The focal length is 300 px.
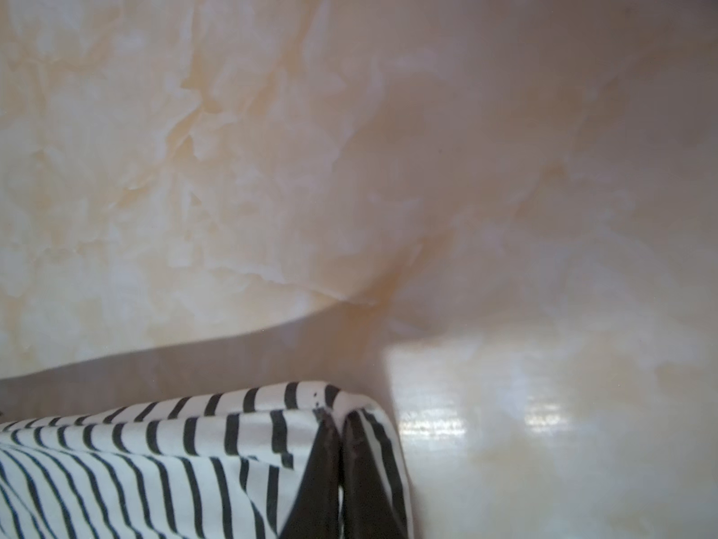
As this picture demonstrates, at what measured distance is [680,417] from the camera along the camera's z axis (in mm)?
102

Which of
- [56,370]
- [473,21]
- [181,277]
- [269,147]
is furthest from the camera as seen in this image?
[56,370]

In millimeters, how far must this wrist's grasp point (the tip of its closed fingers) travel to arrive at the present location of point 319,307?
41

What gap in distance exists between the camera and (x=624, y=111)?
8.7cm

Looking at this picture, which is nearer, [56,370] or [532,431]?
[532,431]

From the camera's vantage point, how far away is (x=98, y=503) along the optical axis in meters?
0.171

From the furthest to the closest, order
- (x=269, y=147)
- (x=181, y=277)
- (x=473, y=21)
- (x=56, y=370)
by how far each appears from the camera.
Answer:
(x=56, y=370) > (x=181, y=277) > (x=269, y=147) > (x=473, y=21)

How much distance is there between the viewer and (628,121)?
8.7 centimetres

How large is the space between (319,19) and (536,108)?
2.87 inches

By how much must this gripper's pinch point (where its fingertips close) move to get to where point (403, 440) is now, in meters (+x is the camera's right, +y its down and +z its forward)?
(0.024, 0.017, 0.028)

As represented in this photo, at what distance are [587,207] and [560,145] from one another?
0.019 metres

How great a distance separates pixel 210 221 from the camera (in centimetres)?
12.0

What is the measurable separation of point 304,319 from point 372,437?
2.07 inches

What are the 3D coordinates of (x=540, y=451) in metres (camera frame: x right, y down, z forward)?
(0.063, 0.060, 0.113)

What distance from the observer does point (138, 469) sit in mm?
154

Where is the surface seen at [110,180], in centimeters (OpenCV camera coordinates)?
(-11.1, -3.7, 12.6)

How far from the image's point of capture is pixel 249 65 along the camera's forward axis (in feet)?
0.339

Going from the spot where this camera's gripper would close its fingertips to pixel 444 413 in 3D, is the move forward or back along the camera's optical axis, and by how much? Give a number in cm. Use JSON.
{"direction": "forward", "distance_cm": 2.2}

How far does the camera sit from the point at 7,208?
142 mm

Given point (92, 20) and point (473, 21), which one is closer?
point (473, 21)

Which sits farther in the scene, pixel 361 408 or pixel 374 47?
pixel 361 408

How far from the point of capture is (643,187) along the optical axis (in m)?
0.090

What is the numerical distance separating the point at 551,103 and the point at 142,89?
14.7cm

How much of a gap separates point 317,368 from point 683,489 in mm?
125

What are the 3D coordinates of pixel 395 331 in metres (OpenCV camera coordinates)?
(0.013, 0.021, 0.114)

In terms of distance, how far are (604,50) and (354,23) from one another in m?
0.071

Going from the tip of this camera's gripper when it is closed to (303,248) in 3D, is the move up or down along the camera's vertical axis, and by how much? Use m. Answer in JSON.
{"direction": "up", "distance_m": 0.054}
